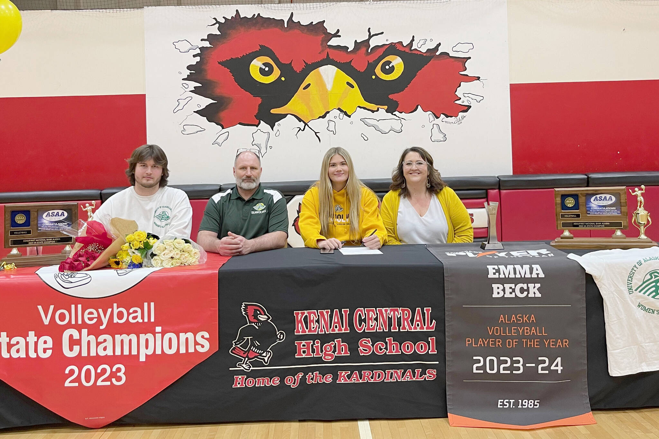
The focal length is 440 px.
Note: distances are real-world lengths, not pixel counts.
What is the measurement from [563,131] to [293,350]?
360 centimetres

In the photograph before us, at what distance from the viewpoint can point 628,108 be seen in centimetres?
414

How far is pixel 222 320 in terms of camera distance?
6.05 ft

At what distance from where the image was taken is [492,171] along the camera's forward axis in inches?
164

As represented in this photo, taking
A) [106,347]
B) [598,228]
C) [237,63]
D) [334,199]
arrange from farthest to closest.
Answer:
[237,63] > [334,199] > [598,228] > [106,347]

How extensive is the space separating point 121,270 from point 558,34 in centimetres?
425

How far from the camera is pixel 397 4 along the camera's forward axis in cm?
409

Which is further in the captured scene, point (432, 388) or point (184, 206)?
point (184, 206)

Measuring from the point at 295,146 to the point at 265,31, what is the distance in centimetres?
112

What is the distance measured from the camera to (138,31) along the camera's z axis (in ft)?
13.4

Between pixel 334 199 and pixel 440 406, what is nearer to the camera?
pixel 440 406

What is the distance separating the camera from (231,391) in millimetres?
1832

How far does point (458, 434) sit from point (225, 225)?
66.1 inches

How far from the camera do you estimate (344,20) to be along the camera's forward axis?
411cm

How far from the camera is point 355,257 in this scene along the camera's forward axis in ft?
6.72

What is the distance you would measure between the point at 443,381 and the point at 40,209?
2067 millimetres

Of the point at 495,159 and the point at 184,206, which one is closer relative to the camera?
the point at 184,206

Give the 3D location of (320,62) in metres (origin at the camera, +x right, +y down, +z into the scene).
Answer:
(-0.09, -1.48, 4.12)

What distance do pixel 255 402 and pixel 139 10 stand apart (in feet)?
12.6

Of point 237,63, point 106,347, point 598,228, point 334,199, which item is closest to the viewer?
point 106,347

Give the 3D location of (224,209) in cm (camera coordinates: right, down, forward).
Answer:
(-65, -6, 268)

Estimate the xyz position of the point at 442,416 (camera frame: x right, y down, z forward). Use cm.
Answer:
(48, 83, 184)

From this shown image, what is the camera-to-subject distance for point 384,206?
278cm
